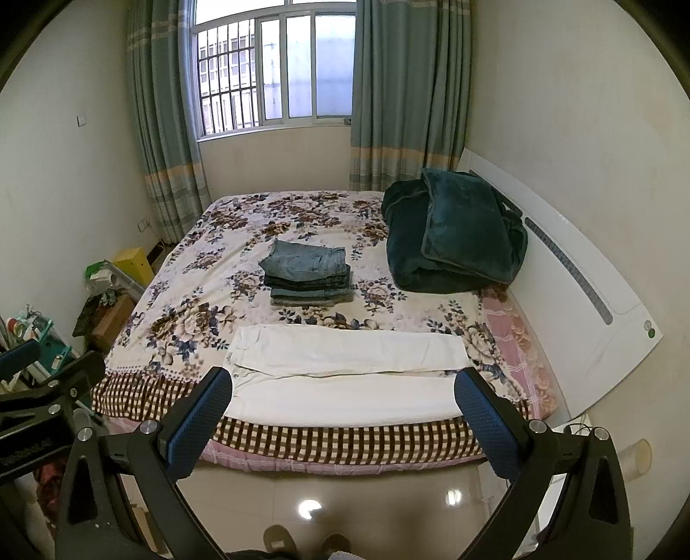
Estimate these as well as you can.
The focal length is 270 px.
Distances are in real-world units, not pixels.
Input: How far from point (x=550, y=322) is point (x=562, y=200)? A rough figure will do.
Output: ~53 cm
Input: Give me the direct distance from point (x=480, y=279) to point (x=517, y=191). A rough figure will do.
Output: ~55 cm
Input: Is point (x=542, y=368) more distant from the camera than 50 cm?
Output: Yes
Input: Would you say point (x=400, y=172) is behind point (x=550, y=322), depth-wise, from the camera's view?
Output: Yes
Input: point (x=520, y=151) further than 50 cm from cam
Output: Yes
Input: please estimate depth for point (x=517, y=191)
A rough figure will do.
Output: ~108 cm
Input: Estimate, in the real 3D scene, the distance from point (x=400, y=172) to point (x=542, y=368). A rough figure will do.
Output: ~163 cm
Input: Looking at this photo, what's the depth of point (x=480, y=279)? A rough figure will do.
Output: ~108 cm
